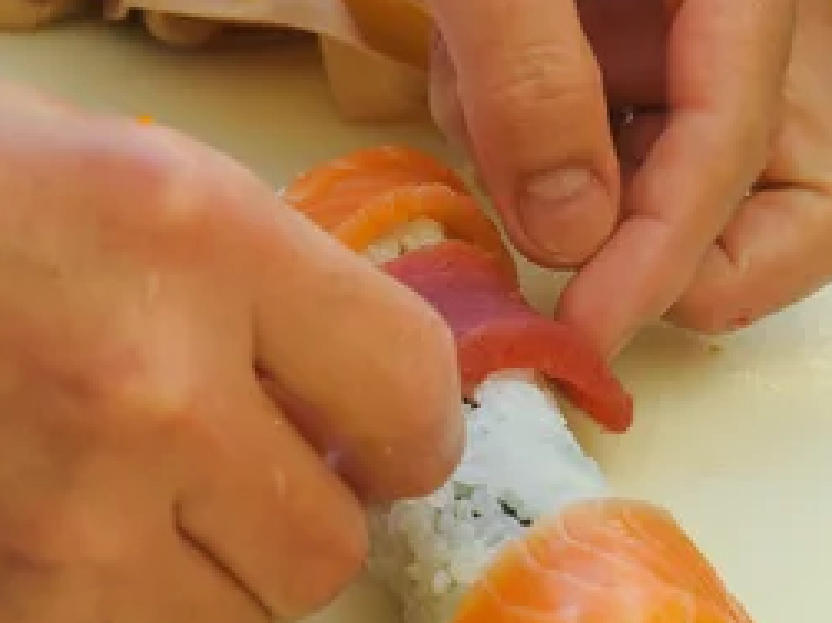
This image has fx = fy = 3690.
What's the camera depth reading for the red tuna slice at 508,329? 69.3 centimetres.
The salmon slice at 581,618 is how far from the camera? 62.1 centimetres.
